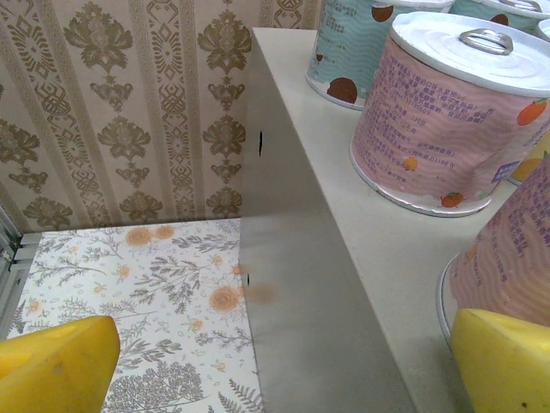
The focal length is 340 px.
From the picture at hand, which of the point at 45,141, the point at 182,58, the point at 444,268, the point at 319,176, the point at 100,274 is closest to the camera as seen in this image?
the point at 444,268

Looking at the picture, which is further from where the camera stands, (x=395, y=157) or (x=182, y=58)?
(x=182, y=58)

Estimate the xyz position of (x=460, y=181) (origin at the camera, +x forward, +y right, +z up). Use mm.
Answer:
(136, 75, 11)

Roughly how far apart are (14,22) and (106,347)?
41.1cm

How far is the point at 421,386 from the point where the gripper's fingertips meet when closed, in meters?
0.046

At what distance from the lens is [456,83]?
113mm

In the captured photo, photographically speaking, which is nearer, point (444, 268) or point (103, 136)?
point (444, 268)

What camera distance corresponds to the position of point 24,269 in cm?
49.8

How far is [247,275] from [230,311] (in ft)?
0.260

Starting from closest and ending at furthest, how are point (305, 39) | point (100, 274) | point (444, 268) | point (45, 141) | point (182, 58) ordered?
point (444, 268)
point (305, 39)
point (182, 58)
point (45, 141)
point (100, 274)

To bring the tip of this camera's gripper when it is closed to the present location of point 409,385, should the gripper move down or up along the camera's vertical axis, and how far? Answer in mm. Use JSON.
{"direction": "down", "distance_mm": 19}

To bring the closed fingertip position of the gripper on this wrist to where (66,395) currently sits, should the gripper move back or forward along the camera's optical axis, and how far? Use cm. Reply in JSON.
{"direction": "back", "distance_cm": 2.1}

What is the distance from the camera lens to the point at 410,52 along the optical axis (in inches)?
4.78

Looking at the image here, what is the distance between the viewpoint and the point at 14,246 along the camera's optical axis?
1.727 ft

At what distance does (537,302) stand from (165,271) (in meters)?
0.491

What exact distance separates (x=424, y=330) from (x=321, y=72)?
159 mm

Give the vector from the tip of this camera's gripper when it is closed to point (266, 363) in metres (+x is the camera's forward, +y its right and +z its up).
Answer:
(0.255, -0.013, -0.129)

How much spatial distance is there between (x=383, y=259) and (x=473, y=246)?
0.032 m

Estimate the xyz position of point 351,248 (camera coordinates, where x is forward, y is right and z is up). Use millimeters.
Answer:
(132, 29, -16)

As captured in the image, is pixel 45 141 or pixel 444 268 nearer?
pixel 444 268

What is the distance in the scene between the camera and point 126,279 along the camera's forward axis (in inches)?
19.37

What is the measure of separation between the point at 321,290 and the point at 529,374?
10.3 cm

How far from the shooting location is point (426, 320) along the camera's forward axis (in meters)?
0.115

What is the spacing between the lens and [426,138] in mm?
129

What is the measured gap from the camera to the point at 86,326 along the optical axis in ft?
0.269

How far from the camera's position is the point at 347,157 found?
17.3 cm

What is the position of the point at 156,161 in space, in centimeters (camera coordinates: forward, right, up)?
(50.3, -18.3, 6.9)
